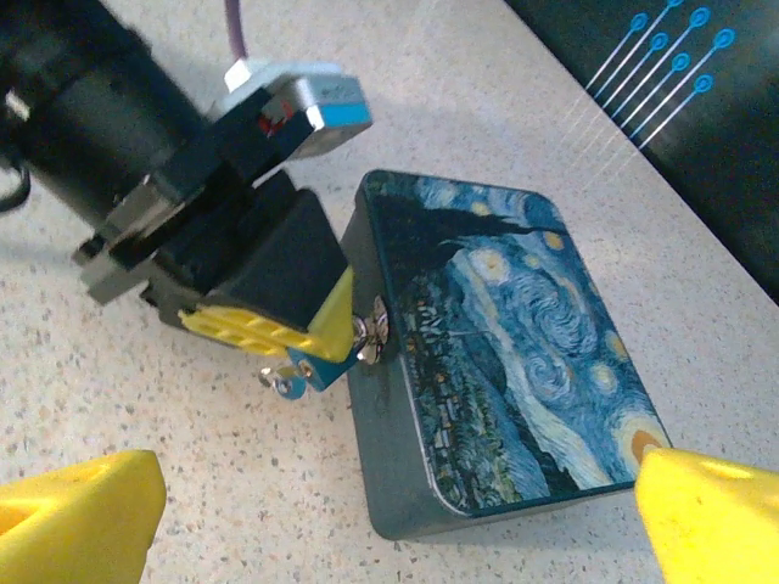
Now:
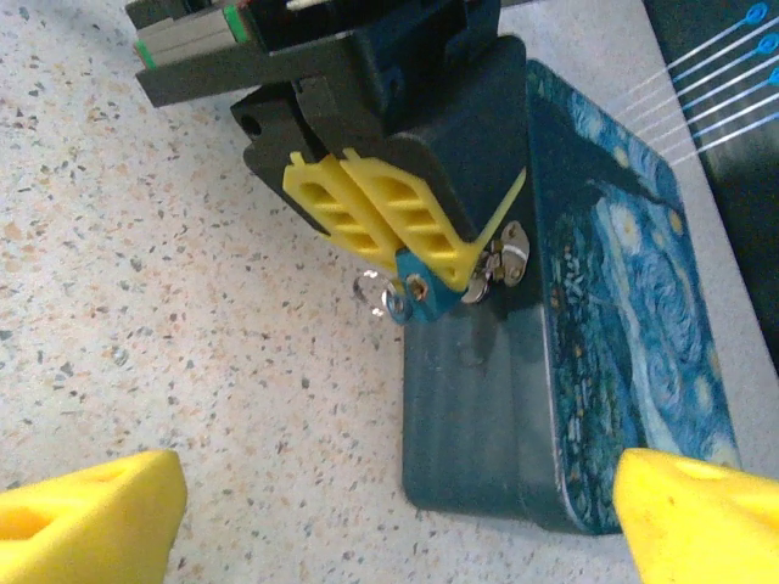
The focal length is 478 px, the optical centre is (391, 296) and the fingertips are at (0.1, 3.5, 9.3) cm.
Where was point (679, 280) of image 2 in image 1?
[562, 288]
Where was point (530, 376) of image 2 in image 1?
[405, 408]
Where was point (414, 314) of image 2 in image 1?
[307, 388]
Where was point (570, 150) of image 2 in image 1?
[419, 225]
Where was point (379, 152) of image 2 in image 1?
[212, 302]
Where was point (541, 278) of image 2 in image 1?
[397, 332]
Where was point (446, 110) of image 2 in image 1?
[240, 265]
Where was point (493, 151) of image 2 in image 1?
[300, 270]
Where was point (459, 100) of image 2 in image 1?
[253, 253]
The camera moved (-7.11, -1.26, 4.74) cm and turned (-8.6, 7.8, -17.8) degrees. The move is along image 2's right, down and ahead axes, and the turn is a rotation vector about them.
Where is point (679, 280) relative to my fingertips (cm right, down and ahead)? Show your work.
In image 1: (562, 288)
Lens distortion: small
Without the rotation = (562, 288) rotated by (8.6, -7.8, 17.8) degrees = (499, 260)
Shift in x = 499 - 679 = -180 px
Pixels from centre = 499 - 391 = 108 px
Depth = (focal length × move right - pixels from centre × move ahead) / shift = (478 × (-7.11) - 108 × 4.74) / (-180) = (-3398.58 - 511.92) / (-180) = -3910.5 / (-180) = 21.7 cm
Right of the camera = (x - centre x) × depth / focal length = (679 - 391) × 21.7 / 478 = 13.1 cm
Down from the camera = (y - centre y) × depth / focal length = (280 - 296) × 21.7 / 478 = -0.7 cm
From the fingertips = (right, down, depth) - fingertips = (13.1, -0.7, 21.7) - (0.1, 3.5, 9.3) = (13.0, -4.2, 12.4) cm
Between the fingers? no
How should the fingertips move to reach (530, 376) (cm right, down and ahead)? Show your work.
In image 1: (405, 408)
Lens distortion: small
Without the rotation = (405, 408) rotated by (8.6, -7.8, 17.8) degrees = (318, 325)
Shift in x = 318 - 530 = -212 px
Pixels from centre = 318 - 391 = -73 px
Depth = (focal length × move right - pixels from centre × move ahead) / shift = (478 × (-7.11) - (-73) × 4.74) / (-212) = (-3398.58 - (-346.02)) / (-212) = -3052.56 / (-212) = 14.4 cm
Right of the camera = (x - centre x) × depth / focal length = (530 - 391) × 14.4 / 478 = 4.2 cm
Down from the camera = (y - centre y) × depth / focal length = (376 - 296) × 14.4 / 478 = 2.4 cm
From the fingertips = (right, down, depth) - fingertips = (4.2, 2.4, 14.4) - (0.1, 3.5, 9.3) = (4.1, -1.1, 5.1) cm
Between the fingers? no
